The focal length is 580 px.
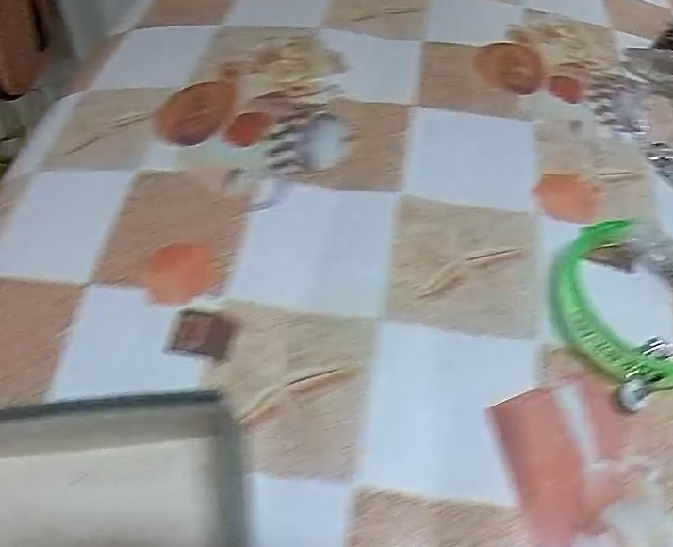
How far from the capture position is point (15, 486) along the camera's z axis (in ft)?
0.610

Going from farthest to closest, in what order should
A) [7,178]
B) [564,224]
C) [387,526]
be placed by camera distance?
1. [7,178]
2. [564,224]
3. [387,526]

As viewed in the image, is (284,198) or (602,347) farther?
(284,198)

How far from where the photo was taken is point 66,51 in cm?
79.8

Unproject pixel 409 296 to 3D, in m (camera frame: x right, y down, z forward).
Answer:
(0.029, 0.009, 0.232)

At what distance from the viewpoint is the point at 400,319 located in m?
0.226

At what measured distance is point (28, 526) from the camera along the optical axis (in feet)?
0.582

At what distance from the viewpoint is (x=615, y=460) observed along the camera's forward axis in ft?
0.623

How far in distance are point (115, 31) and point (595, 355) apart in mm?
356

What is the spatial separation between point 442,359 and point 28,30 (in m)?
0.688

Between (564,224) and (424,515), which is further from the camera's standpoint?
(564,224)

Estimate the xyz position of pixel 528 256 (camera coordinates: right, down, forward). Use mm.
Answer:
(82, -10, 242)

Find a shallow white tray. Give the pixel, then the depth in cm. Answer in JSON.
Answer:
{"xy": [3, 524], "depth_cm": 17.7}

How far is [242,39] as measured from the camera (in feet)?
1.113

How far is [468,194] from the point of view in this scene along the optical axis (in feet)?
0.860

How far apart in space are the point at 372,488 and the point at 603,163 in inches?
7.94

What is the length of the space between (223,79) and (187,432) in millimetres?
207

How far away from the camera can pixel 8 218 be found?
267mm
